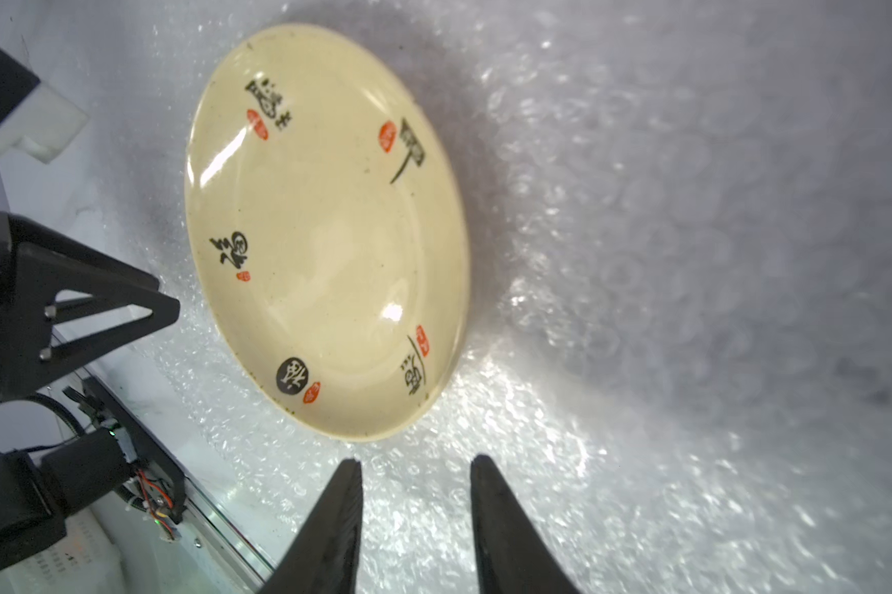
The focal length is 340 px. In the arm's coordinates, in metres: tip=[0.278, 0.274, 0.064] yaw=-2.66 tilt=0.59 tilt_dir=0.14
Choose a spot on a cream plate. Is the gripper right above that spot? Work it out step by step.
Cream plate: at (327, 223)
Where the gripper would land: (480, 392)
Error right in the picture ≈ -0.066 m
Error up in the picture ≈ 0.058 m
Picture right, in the arm's axes = (cos(yaw), sin(yaw)) = (cos(-2.66), sin(-2.66)) = (-0.886, -0.463)
Picture up, in the arm's axes = (-sin(yaw), cos(yaw)) = (0.463, -0.886)
Move = error right × picture right + error up × picture up = -0.066 × (-0.886, -0.463) + 0.058 × (0.463, -0.886) = (0.085, -0.021) m
Target = tip + move = (0.278, 0.274) + (0.085, -0.021) = (0.363, 0.253) m
Length of the move = √(0.085² + (-0.021)²) = 0.088 m
Lined up (within 0.02 m)? 0.088 ≥ 0.02, so no
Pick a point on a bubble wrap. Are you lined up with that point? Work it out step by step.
Bubble wrap: at (671, 127)
Where the gripper would land: (480, 392)
Error right in the picture ≈ 0.045 m
Error up in the picture ≈ 0.087 m
Picture right, in the arm's axes = (cos(yaw), sin(yaw)) = (cos(-2.66), sin(-2.66)) = (-0.886, -0.463)
Picture up, in the arm's axes = (-sin(yaw), cos(yaw)) = (0.463, -0.886)
Move = error right × picture right + error up × picture up = 0.045 × (-0.886, -0.463) + 0.087 × (0.463, -0.886) = (0.000, -0.098) m
Target = tip + move = (0.278, 0.274) + (0.000, -0.098) = (0.278, 0.176) m
Length of the move = √(0.000² + (-0.098)²) = 0.098 m
Lined up (within 0.02 m)? 0.098 ≥ 0.02, so no
